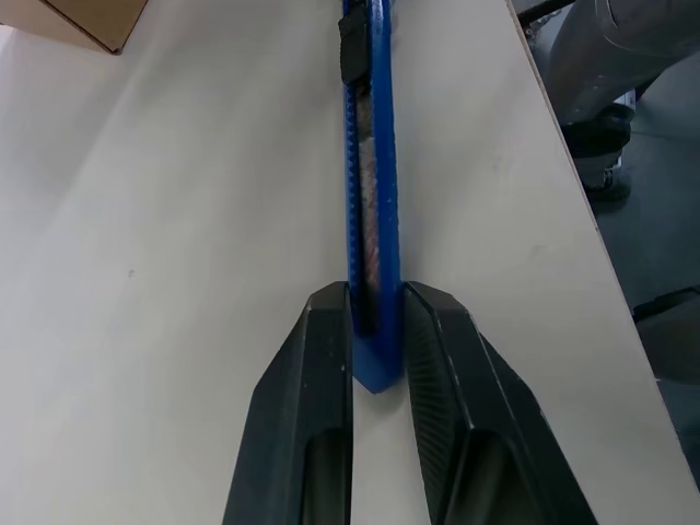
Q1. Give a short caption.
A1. Gripper at a blue cutter's end

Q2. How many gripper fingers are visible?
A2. Two

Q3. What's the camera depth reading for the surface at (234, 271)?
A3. 116 mm

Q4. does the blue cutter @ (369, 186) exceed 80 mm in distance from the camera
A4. yes

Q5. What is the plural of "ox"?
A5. Oxen

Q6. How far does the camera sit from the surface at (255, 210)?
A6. 117 mm

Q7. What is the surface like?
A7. It is a plain white, flat tabletop with a straight edge on the right.

